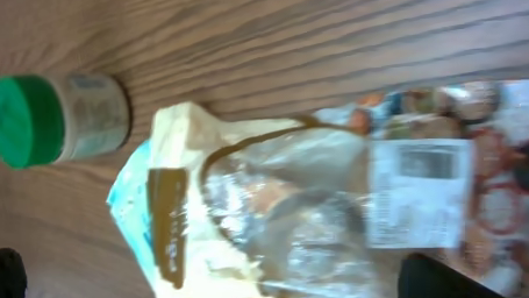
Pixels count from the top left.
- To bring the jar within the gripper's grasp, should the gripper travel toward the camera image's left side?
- Yes.
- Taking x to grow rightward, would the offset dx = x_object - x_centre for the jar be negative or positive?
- Negative.
